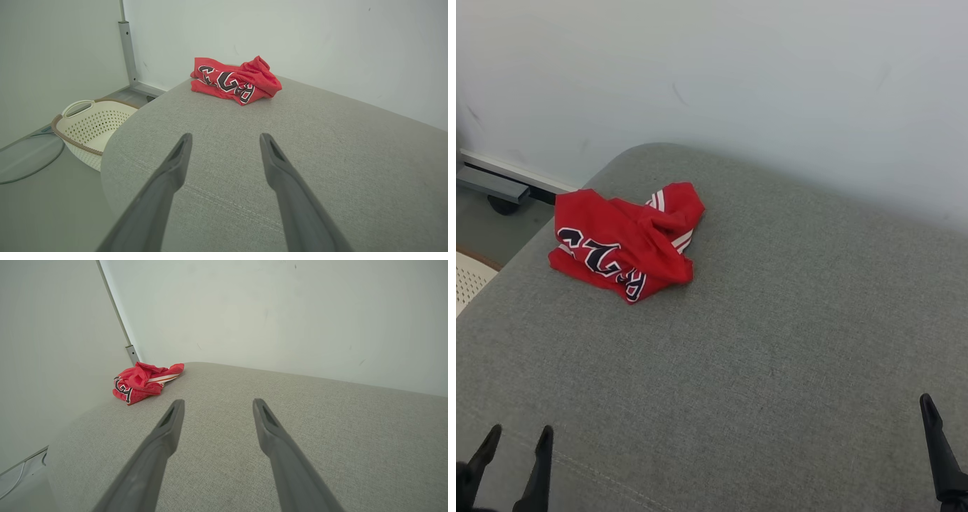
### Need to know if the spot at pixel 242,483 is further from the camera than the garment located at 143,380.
Nope

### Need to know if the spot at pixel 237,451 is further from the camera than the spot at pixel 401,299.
Nope

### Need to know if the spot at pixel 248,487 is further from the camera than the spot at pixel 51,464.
Nope

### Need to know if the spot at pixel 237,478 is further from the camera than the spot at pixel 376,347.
Nope

